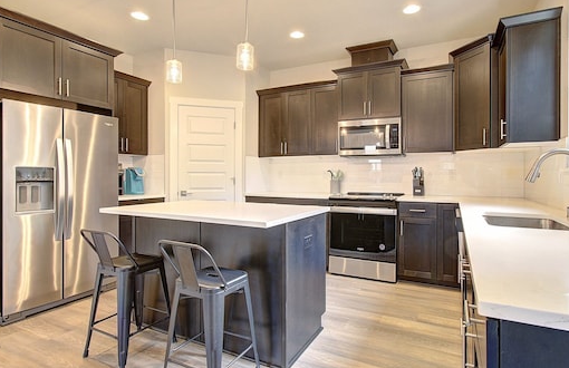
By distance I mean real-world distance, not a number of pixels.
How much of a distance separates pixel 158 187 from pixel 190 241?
2.32 metres

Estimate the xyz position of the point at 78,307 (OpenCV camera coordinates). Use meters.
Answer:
(-1.84, 1.10, 3.00)

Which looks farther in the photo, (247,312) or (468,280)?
(247,312)

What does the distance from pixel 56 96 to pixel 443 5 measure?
3748mm

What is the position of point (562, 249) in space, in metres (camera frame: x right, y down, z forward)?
(0.95, 0.22, 1.02)

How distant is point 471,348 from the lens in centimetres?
119

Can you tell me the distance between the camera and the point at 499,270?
799mm

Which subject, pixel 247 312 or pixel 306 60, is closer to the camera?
pixel 247 312

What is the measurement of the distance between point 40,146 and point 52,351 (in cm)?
164

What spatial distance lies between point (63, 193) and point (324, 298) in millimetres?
2470

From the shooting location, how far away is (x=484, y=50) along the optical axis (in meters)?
2.81

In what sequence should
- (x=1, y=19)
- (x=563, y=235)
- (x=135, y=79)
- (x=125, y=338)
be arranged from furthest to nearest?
(x=135, y=79) → (x=1, y=19) → (x=125, y=338) → (x=563, y=235)

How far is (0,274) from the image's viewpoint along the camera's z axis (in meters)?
2.67

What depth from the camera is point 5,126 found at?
8.61ft

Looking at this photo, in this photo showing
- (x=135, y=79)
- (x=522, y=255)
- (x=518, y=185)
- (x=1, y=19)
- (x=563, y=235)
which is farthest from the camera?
(x=135, y=79)

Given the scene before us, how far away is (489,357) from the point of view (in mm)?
634

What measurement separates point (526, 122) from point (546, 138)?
0.18 metres

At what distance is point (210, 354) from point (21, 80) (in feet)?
9.21

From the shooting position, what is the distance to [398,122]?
3.66 metres

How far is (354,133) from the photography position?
3935 mm

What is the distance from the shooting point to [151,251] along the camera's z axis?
2.47 metres

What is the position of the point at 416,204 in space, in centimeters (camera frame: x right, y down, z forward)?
(145, 22, 335)

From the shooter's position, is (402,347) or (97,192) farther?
(97,192)
